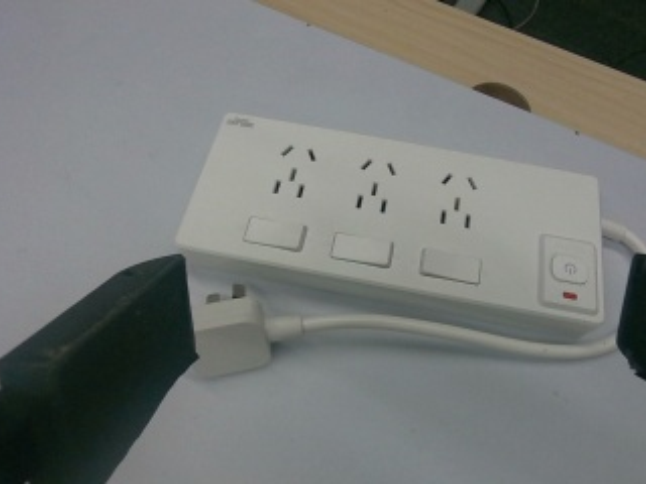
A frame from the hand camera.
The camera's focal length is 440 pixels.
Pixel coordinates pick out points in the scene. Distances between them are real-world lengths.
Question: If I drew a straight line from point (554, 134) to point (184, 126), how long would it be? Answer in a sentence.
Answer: Measured in 3D, the distance from point (554, 134) to point (184, 126) is 23.5 centimetres.

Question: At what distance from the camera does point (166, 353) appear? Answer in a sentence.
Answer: The camera is separated from point (166, 353) by 8.2 centimetres.

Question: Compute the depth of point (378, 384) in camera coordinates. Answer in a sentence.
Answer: From the viewpoint of this photo, point (378, 384) is 21.4 centimetres away.

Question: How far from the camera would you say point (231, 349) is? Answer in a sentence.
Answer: In camera coordinates, point (231, 349) has a depth of 20.3 centimetres.

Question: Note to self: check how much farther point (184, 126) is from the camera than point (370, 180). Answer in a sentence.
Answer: The distance from the camera to point (184, 126) exceeds that to point (370, 180) by 5.1 centimetres.

